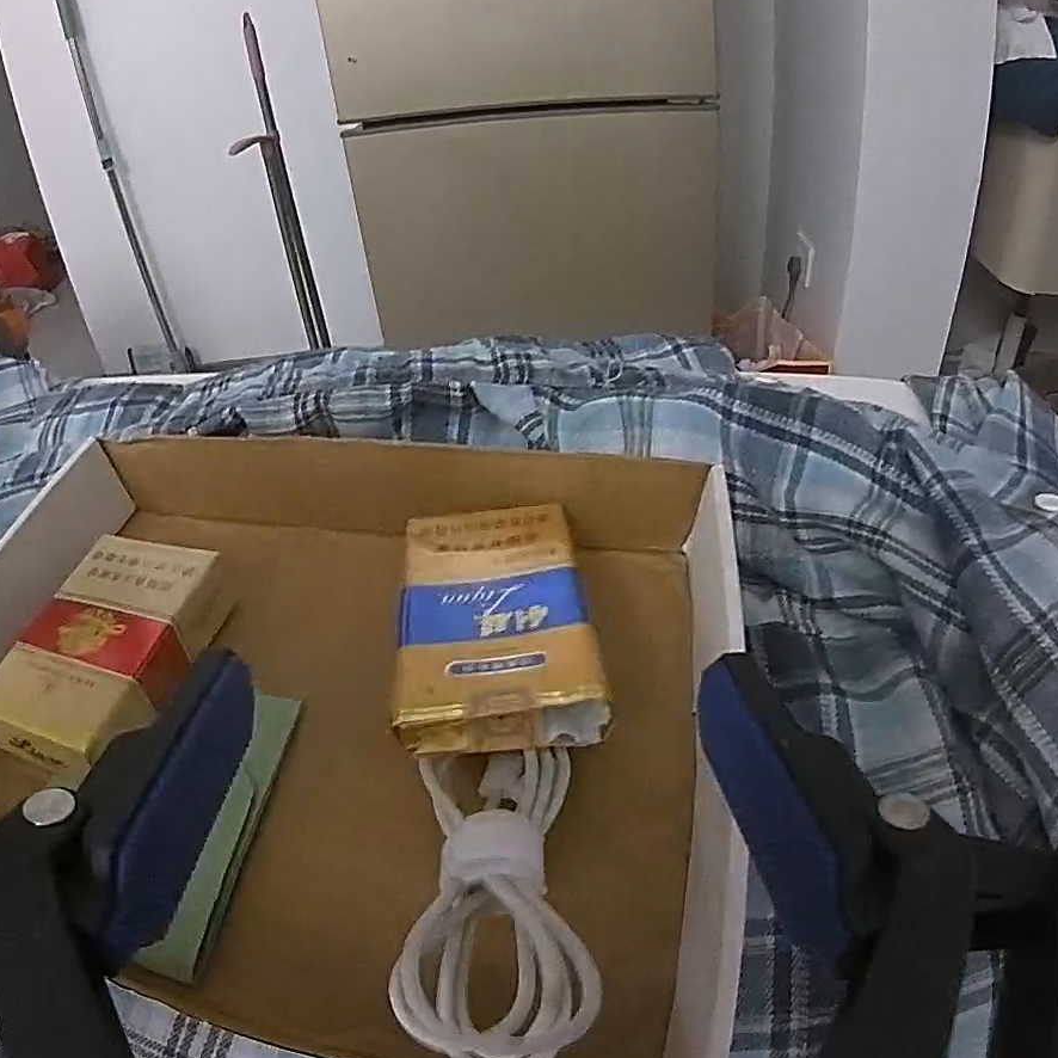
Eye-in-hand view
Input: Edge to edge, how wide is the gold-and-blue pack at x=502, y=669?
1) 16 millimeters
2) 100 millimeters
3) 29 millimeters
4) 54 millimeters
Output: 4
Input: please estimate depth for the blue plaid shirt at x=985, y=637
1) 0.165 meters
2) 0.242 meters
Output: 1
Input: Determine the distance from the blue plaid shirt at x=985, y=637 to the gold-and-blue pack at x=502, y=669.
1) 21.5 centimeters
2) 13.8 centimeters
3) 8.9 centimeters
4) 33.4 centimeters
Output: 2
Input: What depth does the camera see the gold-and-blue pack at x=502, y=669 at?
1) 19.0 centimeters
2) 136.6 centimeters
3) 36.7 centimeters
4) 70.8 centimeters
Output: 1
